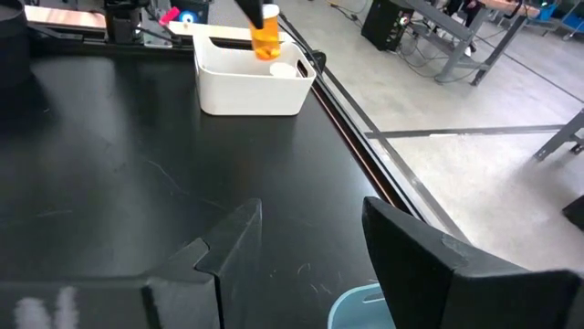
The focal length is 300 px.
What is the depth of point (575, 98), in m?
3.702
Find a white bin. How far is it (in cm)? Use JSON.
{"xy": [240, 88], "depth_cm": 46.1}
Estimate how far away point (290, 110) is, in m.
0.529
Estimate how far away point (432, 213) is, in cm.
168.9
